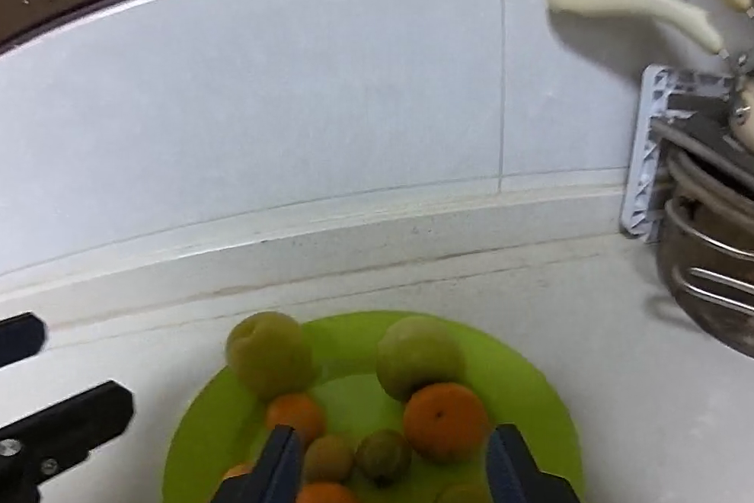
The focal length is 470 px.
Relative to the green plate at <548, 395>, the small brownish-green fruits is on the left in the image.
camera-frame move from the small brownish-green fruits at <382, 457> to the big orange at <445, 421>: 3 cm to the right, 2 cm up and 0 cm forward
